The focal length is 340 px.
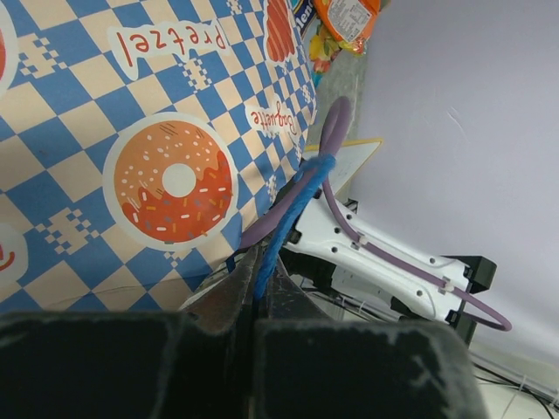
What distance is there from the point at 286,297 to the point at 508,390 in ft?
3.075

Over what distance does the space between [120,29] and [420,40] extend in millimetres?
770

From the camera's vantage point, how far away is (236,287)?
0.098m

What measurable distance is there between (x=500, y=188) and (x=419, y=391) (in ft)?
2.713

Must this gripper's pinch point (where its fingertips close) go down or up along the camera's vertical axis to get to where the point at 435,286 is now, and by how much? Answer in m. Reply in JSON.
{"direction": "down", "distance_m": 0.052}

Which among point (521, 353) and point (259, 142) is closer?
point (259, 142)

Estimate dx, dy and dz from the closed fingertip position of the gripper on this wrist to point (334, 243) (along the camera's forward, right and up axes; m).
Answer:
(0.161, 0.049, -0.010)

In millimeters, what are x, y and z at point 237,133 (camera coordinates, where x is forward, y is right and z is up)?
(160, -19, 36)

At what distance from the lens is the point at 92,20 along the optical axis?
0.116 metres

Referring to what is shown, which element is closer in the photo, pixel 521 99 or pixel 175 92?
pixel 175 92

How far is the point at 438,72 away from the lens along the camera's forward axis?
0.726m

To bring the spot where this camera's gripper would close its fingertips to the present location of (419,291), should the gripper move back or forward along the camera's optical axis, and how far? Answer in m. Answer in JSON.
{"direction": "forward", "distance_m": 0.170}

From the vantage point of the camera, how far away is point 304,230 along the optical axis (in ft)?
1.011

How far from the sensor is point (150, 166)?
13.3 centimetres

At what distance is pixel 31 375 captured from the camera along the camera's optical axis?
32 mm

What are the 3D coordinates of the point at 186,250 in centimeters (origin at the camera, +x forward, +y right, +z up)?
(14.0, -3.8, -1.6)

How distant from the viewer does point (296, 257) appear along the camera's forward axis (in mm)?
624

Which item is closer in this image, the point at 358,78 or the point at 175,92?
the point at 175,92

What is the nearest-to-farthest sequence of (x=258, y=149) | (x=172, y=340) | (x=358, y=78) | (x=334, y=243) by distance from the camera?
(x=172, y=340)
(x=258, y=149)
(x=334, y=243)
(x=358, y=78)

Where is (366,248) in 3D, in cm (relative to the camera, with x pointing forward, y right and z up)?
(31.4, 8.1, -3.3)

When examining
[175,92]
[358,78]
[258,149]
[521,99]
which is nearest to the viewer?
[175,92]

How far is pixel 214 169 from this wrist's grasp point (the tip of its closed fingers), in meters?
0.047

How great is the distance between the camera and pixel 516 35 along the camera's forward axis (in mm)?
631

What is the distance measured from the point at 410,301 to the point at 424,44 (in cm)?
63.0

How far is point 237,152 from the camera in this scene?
0.160m

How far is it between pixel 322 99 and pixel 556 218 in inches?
20.48

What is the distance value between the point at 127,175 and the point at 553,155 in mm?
785
